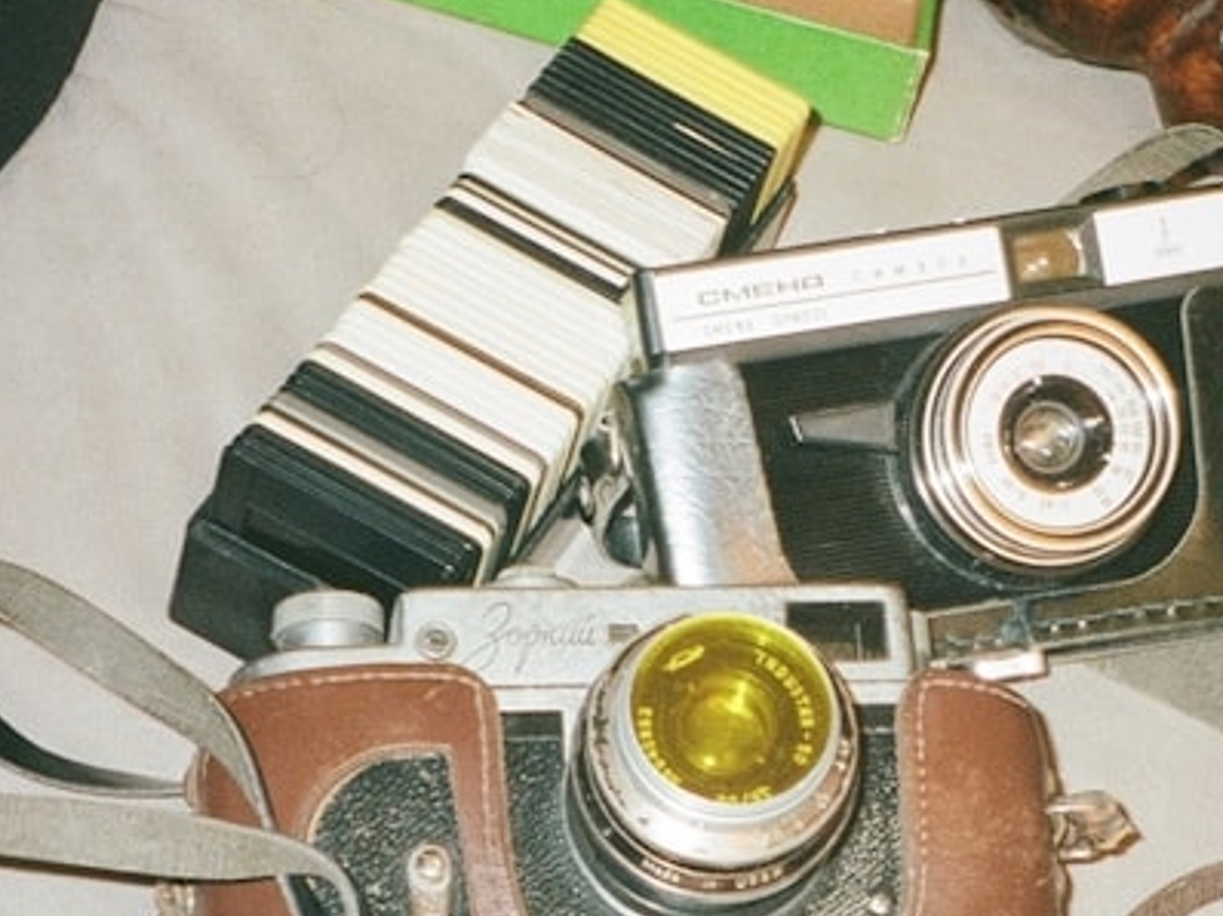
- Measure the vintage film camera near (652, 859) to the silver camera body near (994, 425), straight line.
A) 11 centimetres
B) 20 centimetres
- A
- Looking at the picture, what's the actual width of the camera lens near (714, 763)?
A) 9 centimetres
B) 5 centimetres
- B
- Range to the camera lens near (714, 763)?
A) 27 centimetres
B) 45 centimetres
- B
